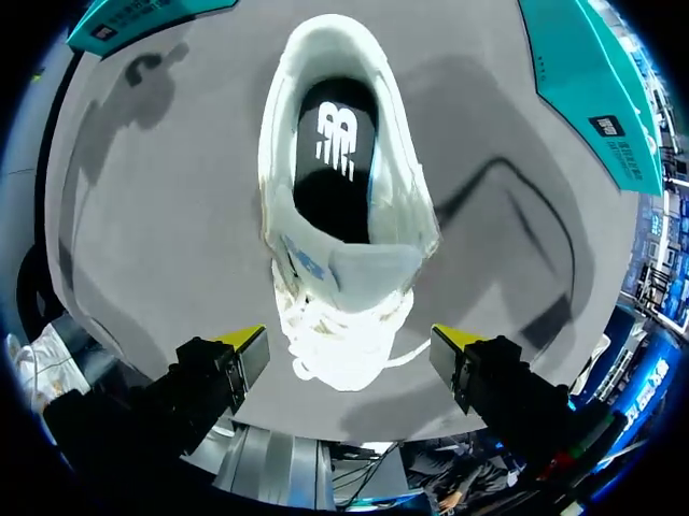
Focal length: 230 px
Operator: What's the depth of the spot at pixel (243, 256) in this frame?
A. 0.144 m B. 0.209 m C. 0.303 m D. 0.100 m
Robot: B. 0.209 m
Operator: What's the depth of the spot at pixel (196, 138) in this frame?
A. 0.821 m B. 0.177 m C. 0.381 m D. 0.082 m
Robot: B. 0.177 m
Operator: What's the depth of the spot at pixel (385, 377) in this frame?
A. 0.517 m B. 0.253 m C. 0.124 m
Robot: B. 0.253 m
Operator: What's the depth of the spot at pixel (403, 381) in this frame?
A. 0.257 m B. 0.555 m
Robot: A. 0.257 m
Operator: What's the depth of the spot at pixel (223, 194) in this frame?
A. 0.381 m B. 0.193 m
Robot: B. 0.193 m
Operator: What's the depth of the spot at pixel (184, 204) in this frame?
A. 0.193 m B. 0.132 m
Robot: A. 0.193 m
